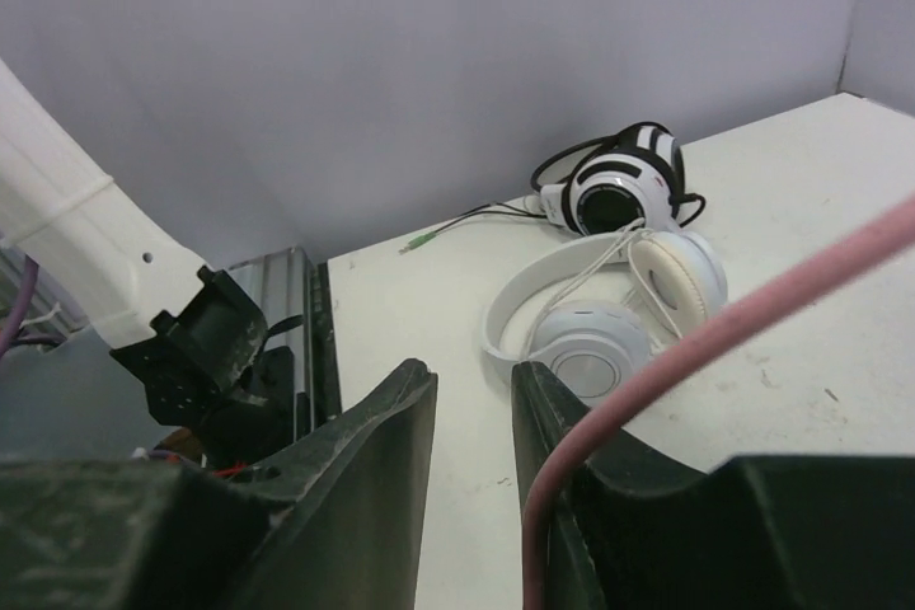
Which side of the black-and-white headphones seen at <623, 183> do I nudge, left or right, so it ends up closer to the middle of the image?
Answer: Right
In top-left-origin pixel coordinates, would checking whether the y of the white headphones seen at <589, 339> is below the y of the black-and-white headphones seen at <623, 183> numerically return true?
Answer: No
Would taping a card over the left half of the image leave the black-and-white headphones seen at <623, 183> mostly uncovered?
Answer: Yes
